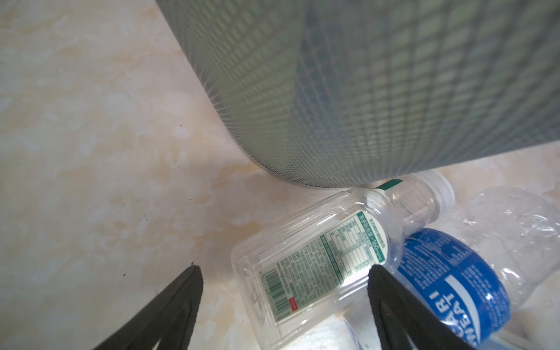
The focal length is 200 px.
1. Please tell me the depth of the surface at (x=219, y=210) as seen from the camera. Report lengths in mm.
166 millimetres.
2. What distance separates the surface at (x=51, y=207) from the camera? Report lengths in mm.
154 millimetres.
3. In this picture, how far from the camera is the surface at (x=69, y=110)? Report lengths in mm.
173 millimetres.
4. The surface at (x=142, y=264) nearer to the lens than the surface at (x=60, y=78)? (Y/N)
Y.
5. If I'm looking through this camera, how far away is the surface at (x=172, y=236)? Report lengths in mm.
158 millimetres.
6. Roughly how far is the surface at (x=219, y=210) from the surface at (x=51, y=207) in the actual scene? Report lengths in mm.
129 millimetres.
